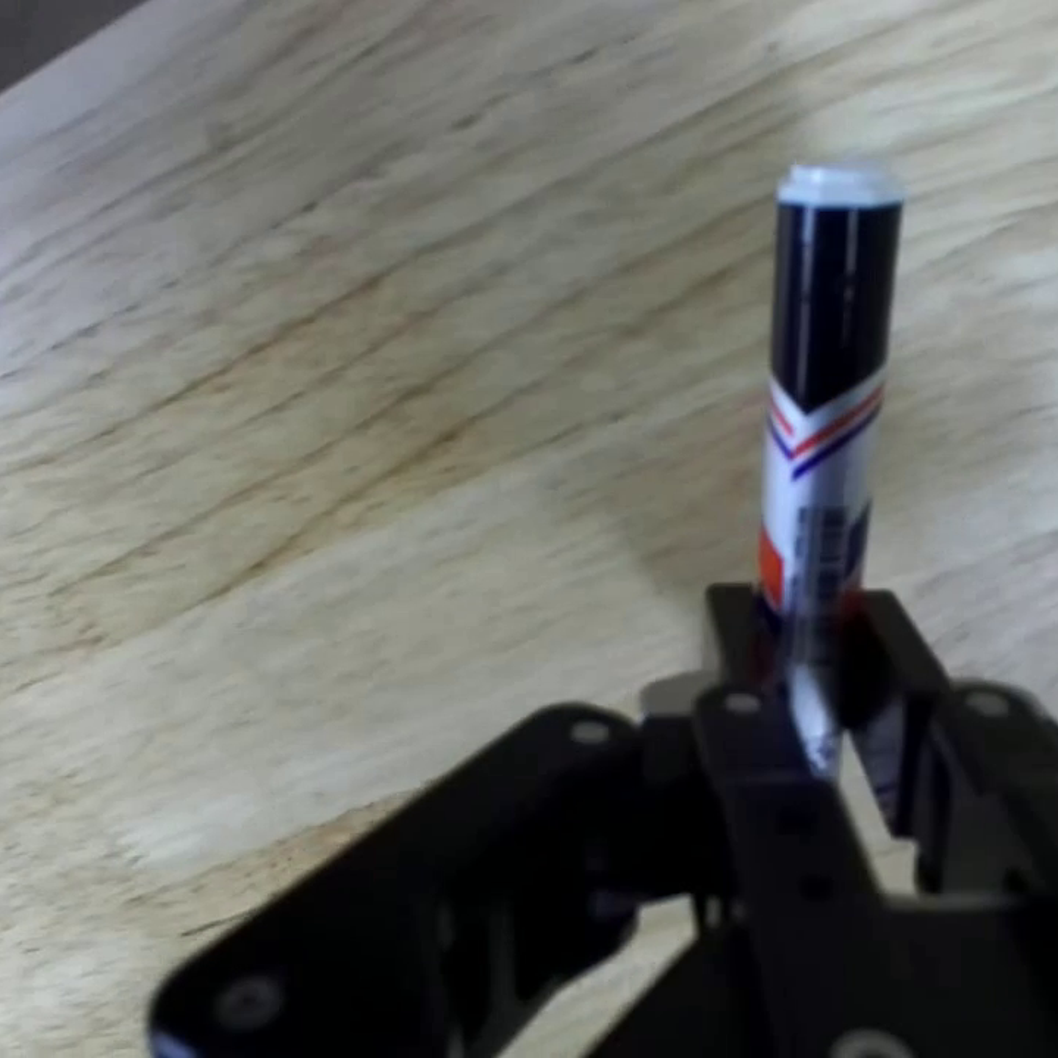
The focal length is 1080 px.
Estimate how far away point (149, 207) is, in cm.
17.4
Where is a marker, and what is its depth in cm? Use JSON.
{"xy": [839, 200], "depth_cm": 12.7}
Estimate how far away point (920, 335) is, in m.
0.174
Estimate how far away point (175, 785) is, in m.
0.216
